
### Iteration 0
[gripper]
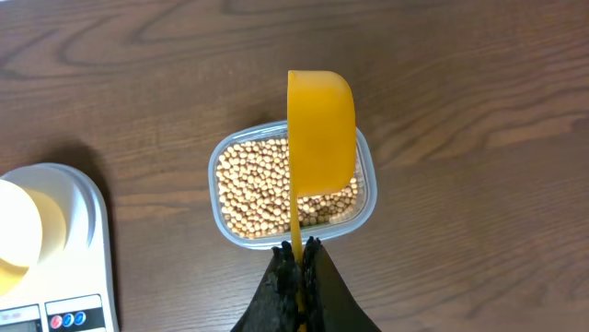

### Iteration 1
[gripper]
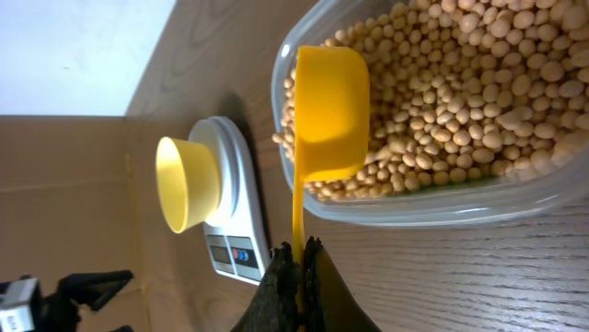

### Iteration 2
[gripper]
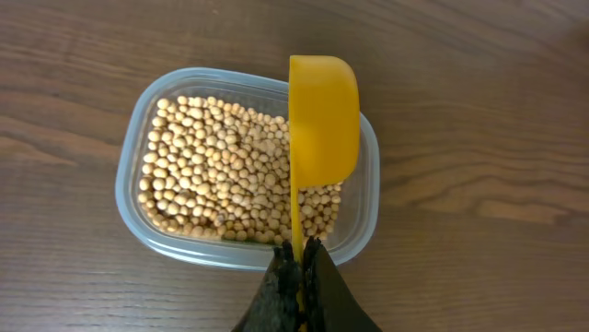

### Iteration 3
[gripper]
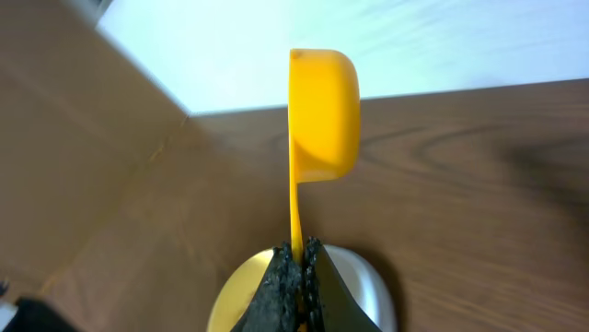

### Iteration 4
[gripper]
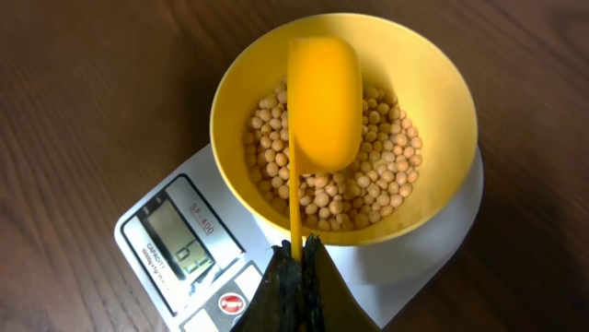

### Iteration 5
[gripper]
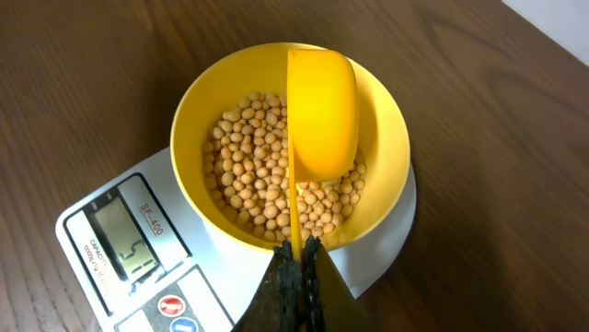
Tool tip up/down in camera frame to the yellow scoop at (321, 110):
Up
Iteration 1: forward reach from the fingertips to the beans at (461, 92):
6.9 centimeters
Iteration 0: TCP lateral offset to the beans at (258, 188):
Left 3.5 centimeters
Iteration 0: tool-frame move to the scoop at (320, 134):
Right 1.0 centimeters, then up 3.7 centimeters, then forward 2.9 centimeters
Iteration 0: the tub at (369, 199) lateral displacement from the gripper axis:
Right 7.2 centimeters
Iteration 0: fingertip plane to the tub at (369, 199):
17.1 centimeters
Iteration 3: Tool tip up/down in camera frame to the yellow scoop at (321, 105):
Up
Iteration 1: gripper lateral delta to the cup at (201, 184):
Left 10.4 centimeters
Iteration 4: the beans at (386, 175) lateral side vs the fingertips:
Right
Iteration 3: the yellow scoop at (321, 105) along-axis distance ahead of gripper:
4.1 centimeters
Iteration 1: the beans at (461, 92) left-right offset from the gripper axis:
Right 7.9 centimeters
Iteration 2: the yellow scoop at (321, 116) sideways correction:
Right 1.1 centimeters
